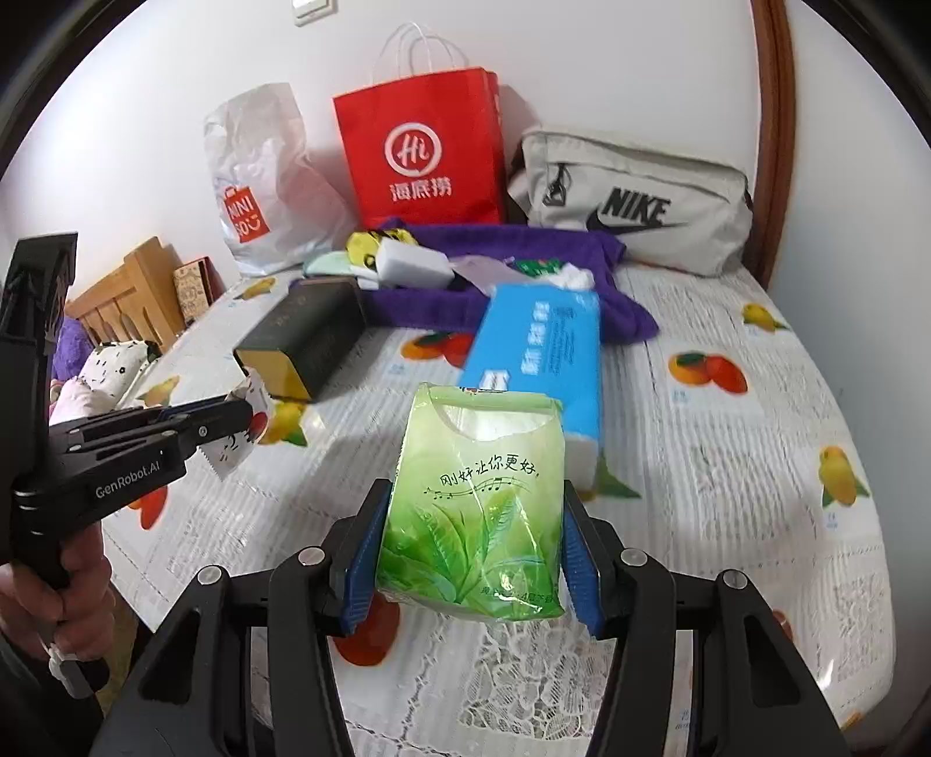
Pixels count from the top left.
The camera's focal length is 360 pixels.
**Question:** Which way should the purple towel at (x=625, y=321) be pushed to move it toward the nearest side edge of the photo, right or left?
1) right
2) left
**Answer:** 1

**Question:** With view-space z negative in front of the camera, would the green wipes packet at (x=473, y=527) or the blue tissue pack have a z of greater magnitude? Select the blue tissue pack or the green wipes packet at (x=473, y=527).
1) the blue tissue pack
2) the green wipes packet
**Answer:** 1

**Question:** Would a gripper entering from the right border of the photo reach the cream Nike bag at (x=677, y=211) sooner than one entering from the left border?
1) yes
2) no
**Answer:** 1

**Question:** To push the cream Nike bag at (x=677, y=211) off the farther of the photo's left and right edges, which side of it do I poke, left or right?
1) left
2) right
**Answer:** 2

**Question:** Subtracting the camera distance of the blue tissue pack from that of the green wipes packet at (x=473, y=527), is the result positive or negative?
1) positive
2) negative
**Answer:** 2

